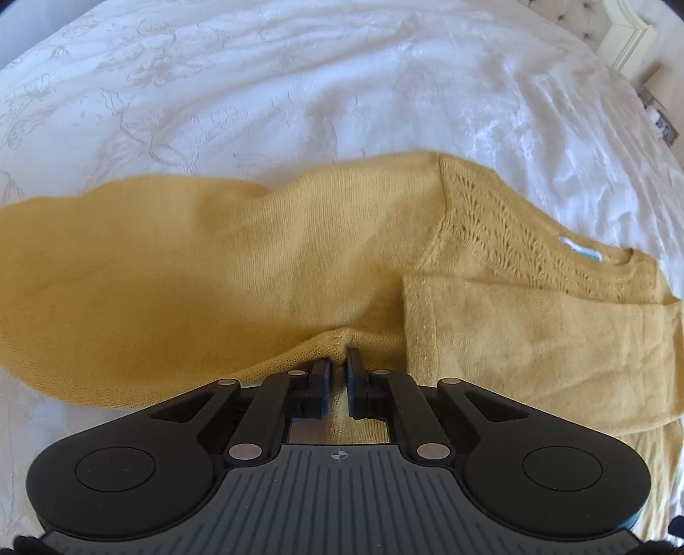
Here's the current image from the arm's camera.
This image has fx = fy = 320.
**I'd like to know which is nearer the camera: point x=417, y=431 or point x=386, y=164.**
point x=417, y=431

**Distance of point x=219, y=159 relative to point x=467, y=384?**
179 mm

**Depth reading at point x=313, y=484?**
52 mm

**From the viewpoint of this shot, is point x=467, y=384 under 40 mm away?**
no

